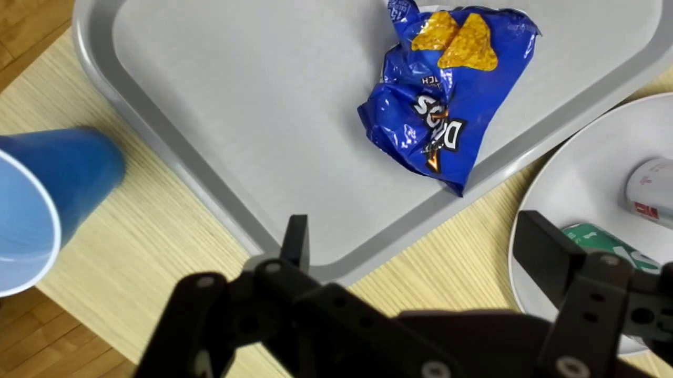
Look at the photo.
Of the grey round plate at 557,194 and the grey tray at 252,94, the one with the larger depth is the grey round plate.
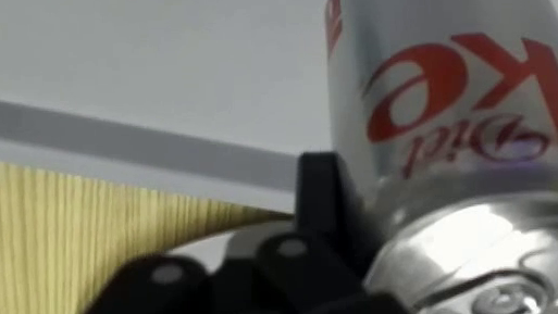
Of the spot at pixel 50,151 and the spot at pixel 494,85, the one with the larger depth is the spot at pixel 50,151.
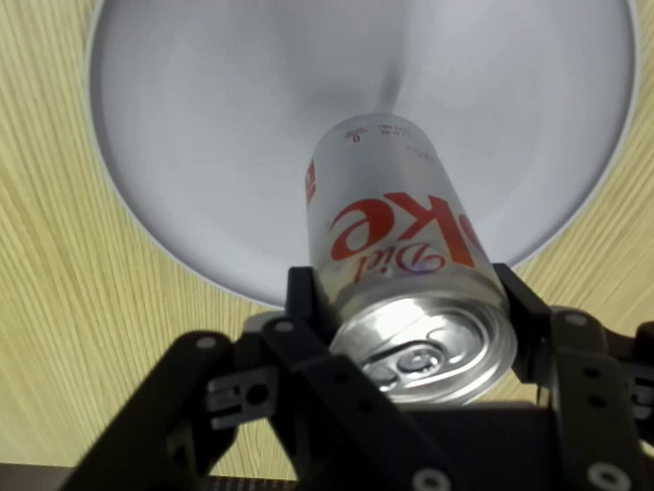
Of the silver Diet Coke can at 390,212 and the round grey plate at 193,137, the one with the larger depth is the round grey plate.
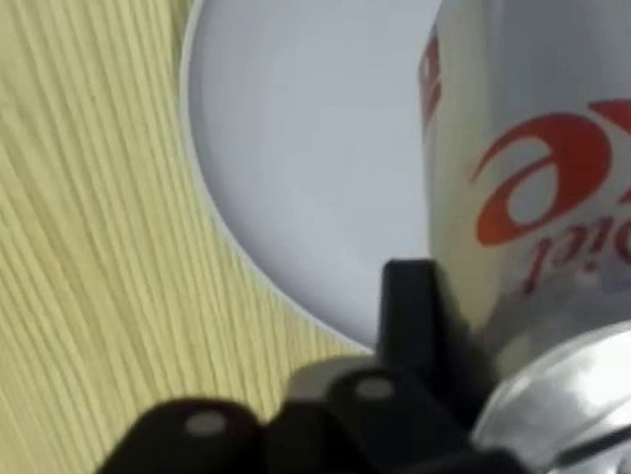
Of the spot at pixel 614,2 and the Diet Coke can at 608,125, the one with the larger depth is the spot at pixel 614,2.
